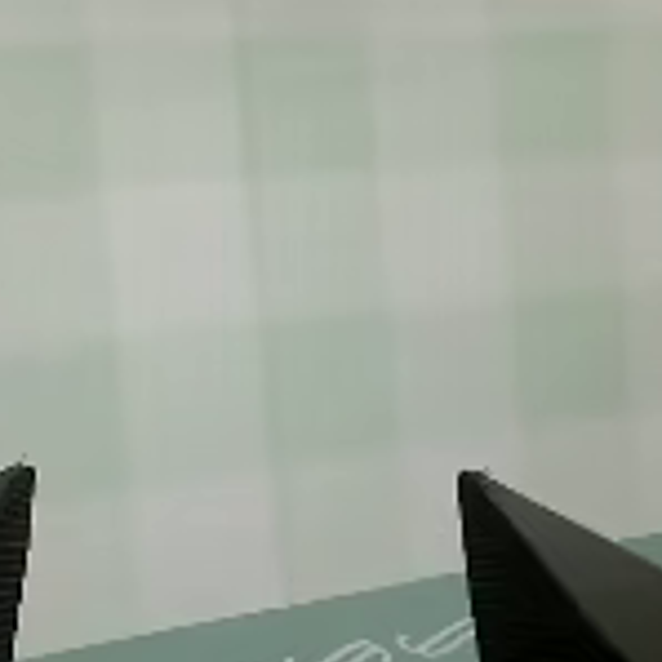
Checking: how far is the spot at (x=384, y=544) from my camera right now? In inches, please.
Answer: Maybe 12.3 inches.
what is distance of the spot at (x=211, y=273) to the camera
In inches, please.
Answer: It's roughly 11.5 inches from the lens.
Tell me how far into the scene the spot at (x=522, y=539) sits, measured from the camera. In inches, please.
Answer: About 3.9 inches from the camera.
